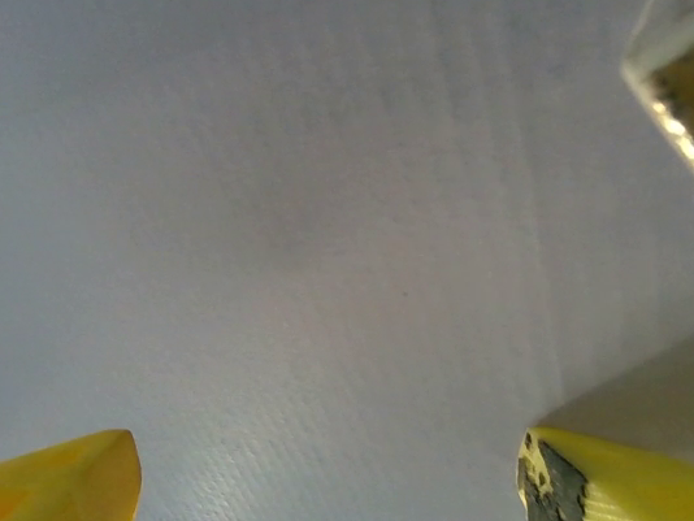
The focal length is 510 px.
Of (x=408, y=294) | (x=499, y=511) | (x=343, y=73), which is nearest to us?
(x=343, y=73)

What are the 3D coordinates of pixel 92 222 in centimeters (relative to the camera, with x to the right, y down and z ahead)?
(-7.3, -1.1, 14.3)

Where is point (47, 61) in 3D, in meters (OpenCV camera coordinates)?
(-0.066, -0.044, 0.108)

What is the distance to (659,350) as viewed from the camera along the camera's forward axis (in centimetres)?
7.4

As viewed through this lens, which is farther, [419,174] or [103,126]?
[103,126]

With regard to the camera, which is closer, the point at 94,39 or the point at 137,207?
the point at 94,39

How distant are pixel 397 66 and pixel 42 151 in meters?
0.11

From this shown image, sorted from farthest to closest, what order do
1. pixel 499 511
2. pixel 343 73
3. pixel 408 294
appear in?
pixel 499 511, pixel 408 294, pixel 343 73

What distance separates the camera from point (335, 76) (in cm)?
7.4

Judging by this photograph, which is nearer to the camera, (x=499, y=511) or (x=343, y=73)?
(x=343, y=73)

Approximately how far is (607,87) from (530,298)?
3.4 cm

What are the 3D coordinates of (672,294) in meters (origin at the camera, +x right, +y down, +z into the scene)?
(0.042, 0.004, 0.068)

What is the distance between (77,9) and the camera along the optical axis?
3.67 inches

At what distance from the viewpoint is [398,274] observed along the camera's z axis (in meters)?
0.09

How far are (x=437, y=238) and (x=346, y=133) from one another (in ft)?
0.07

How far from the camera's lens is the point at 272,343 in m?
0.13

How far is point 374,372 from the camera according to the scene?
114 mm

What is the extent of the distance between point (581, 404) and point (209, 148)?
8.1cm

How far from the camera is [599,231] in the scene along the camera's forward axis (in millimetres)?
68

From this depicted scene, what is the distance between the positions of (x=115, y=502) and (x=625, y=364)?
0.08 metres

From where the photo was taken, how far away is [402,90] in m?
0.07

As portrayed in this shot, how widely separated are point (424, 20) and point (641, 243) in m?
0.04

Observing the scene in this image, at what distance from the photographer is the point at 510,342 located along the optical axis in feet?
0.29
